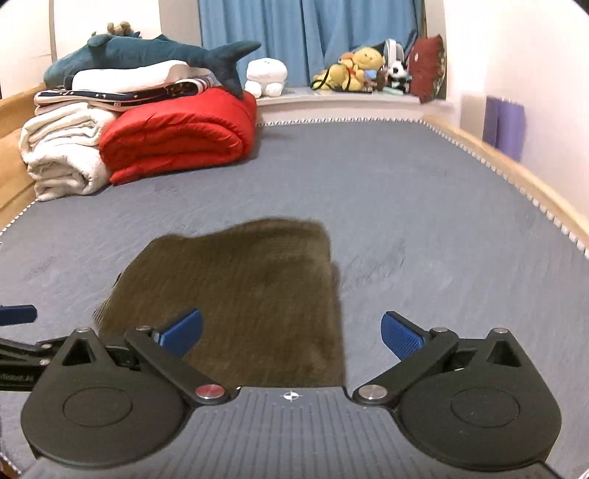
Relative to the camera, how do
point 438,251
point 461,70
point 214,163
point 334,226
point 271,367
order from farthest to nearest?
point 461,70 > point 214,163 > point 334,226 > point 438,251 > point 271,367

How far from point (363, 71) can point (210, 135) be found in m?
0.951

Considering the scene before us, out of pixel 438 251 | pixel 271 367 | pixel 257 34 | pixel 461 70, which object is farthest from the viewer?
pixel 257 34

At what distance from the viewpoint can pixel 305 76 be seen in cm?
167.3

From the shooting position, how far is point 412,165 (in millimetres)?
749

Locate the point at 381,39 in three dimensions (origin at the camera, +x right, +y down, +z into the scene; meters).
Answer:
(0.608, -1.471, 1.494)

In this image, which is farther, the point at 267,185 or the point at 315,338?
the point at 267,185

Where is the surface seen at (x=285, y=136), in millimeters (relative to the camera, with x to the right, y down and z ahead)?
(-44, -466, 1110)

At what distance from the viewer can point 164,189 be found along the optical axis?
77.7 cm

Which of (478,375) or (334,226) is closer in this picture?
(478,375)

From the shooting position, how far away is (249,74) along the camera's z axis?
1.226 meters

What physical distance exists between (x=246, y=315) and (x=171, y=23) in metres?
1.658

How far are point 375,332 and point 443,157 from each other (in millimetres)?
741

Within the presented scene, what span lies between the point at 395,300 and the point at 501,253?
0.243 m

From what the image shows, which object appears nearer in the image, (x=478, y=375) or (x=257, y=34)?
(x=478, y=375)

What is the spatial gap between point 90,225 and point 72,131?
54.1cm

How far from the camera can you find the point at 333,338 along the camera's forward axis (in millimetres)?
254

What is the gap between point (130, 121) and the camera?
29.69 inches

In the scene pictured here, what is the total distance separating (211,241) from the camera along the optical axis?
1.236ft

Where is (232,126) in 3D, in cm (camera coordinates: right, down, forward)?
(-20.0, -38.3, 80.7)

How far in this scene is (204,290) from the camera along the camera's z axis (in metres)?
0.318

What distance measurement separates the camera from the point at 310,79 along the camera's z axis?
1656mm

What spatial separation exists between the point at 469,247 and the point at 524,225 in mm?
203
